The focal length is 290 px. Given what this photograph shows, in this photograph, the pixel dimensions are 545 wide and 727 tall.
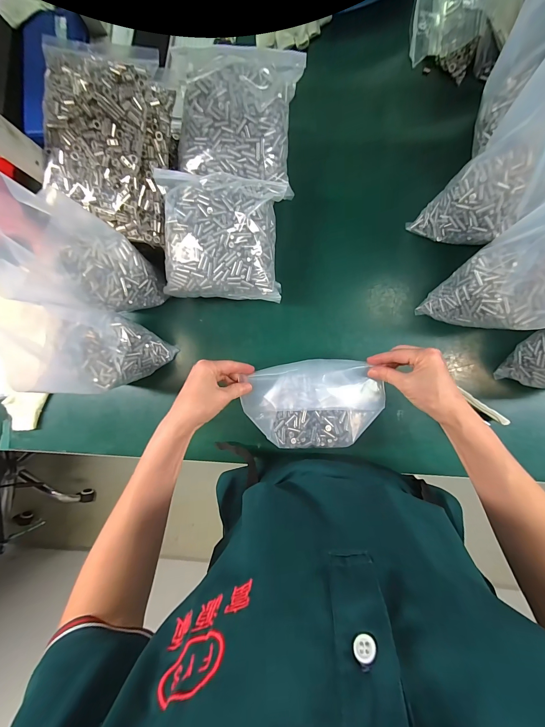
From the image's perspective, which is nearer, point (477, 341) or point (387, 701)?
point (387, 701)

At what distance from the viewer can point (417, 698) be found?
0.121m

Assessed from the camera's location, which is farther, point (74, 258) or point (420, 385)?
point (74, 258)

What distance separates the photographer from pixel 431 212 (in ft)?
1.456

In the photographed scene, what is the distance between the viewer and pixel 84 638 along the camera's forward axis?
0.230m

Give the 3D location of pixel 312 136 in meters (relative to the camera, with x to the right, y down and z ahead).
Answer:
(0.069, -0.391, 0.501)

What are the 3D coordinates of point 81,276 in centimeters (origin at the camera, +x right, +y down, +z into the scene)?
(-28.1, -12.8, 42.7)

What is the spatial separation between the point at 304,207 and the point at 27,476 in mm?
1509

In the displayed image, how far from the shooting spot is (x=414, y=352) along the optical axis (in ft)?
1.131

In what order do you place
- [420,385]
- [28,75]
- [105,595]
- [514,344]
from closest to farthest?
[105,595] → [420,385] → [514,344] → [28,75]

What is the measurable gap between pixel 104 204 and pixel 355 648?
0.503m

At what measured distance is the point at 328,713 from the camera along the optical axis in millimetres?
119

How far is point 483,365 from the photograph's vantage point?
1.536ft

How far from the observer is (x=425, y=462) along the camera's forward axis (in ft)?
1.500

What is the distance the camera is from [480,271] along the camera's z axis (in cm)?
38.5

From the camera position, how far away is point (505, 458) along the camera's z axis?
0.970 ft

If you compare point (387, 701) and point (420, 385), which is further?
point (420, 385)

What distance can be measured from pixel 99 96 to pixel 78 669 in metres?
0.587

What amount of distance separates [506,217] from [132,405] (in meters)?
0.623

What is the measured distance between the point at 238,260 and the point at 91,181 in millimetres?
216

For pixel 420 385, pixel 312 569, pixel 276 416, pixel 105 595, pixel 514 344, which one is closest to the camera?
pixel 312 569

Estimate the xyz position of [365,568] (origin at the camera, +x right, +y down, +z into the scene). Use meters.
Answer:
(0.056, 0.124, 0.176)

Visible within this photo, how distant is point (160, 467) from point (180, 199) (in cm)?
35.4
